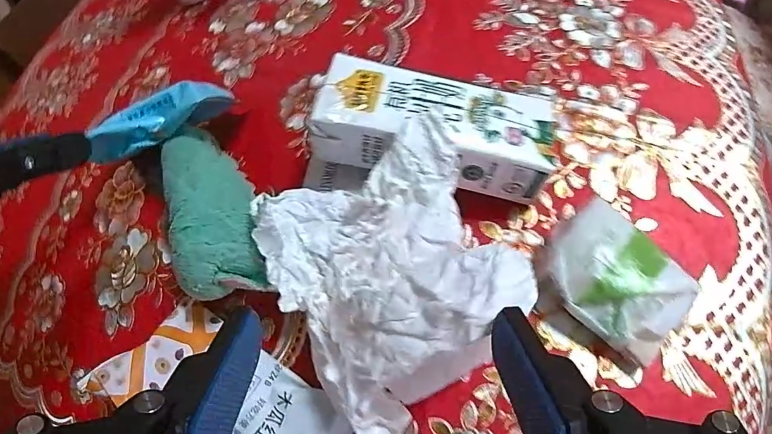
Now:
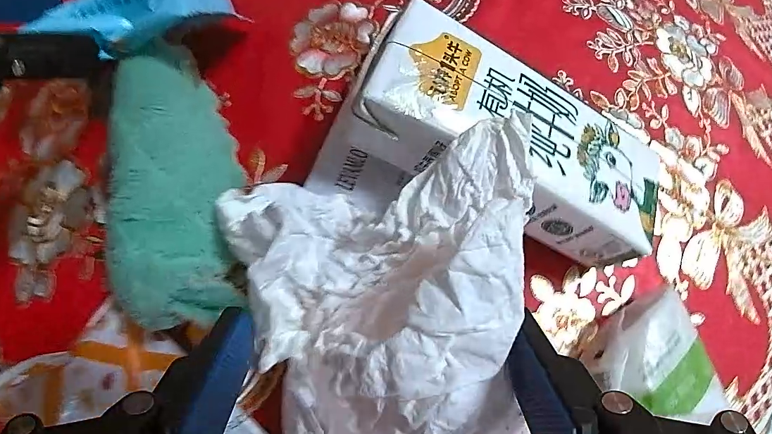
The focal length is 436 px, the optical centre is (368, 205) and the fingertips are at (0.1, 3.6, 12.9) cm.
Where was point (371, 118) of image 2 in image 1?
[321, 132]
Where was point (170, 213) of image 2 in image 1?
[210, 219]
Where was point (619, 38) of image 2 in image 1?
[526, 34]
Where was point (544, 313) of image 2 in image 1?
[497, 245]
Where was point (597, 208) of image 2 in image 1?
[493, 148]
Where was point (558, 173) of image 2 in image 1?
[453, 132]
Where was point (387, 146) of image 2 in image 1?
[341, 150]
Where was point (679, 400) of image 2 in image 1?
[631, 284]
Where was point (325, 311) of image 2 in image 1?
[334, 268]
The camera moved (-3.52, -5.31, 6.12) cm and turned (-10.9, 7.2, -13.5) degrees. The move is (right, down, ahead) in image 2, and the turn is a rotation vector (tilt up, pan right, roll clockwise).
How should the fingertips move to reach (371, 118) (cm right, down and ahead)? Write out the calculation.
Same point in image 1: (321, 132)
Lens distortion: small
Without the rotation = (321, 132) rotated by (10.9, -7.2, 13.5) degrees = (291, 24)
Disparity in y = 24 - 118 = -94 px
Pixels from centre = 24 - 205 = -181 px
Depth = (focal length × move down - pixels from centre × move ahead) / disparity = (436 × (-5.31) - (-181) × 6.12) / (-94) = (-2315.16 - (-1107.72)) / (-94) = -1207.44 / (-94) = 12.8 cm
Right of the camera = (x - centre x) × depth / focal length = (371 - 368) × 12.8 / 436 = 0.1 cm
Down from the camera = (y - centre y) × depth / focal length = (118 - 205) × 12.8 / 436 = -2.6 cm
From the fingertips = (right, down, depth) - fingertips = (0.1, -2.6, 12.8) - (0.1, 3.6, 12.9) = (0.0, -6.2, -0.1) cm
Between the fingers? no
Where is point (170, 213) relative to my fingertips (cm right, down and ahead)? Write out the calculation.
Same point in image 1: (210, 219)
Lens distortion: small
Without the rotation = (210, 219) rotated by (10.9, -7.2, 13.5) degrees = (152, 87)
Disparity in y = 87 - 213 = -126 px
Pixels from centre = 87 - 205 = -118 px
Depth = (focal length × move down - pixels from centre × move ahead) / disparity = (436 × (-5.31) - (-118) × 6.12) / (-126) = (-2315.16 - (-722.16)) / (-126) = -1593 / (-126) = 12.6 cm
Right of the camera ≈ -6.2 cm
Down from the camera ≈ 0.3 cm
From the fingertips = (right, down, depth) - fingertips = (-6.2, 0.3, 12.6) - (0.1, 3.6, 12.9) = (-6.3, -3.3, -0.3) cm
Between the fingers? no
